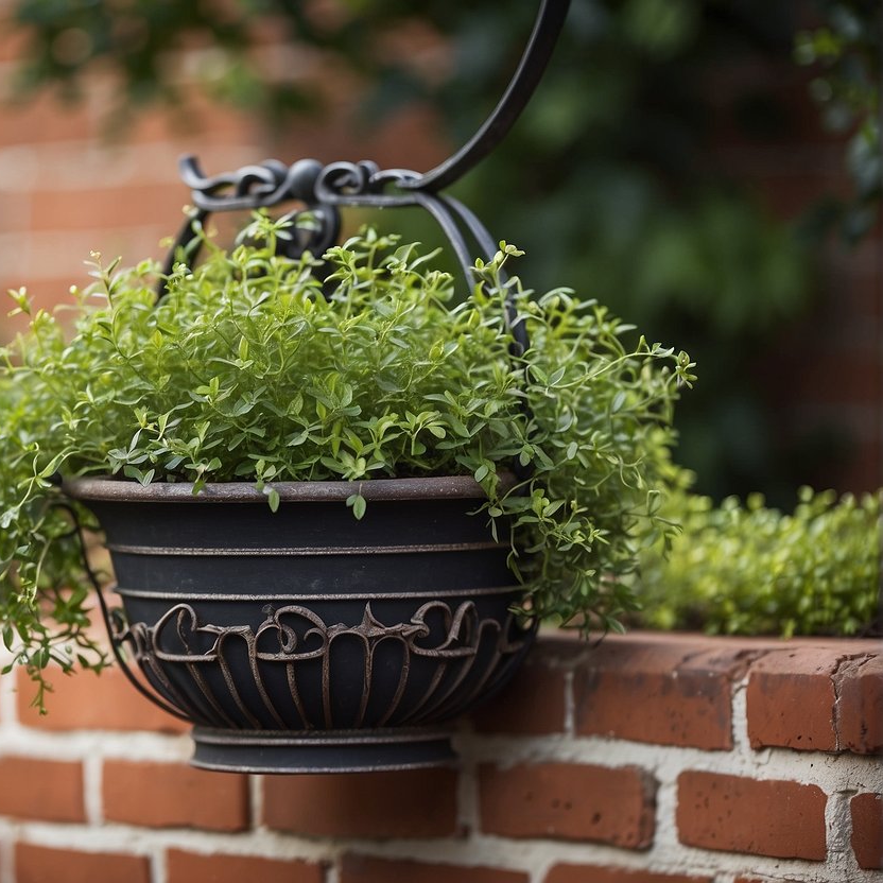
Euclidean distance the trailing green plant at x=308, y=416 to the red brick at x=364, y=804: 42 cm
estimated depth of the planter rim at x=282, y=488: 159 cm
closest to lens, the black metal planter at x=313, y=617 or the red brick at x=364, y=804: the black metal planter
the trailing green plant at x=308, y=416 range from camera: 165 cm
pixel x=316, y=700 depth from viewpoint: 163 cm
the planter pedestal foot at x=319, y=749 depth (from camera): 165 cm
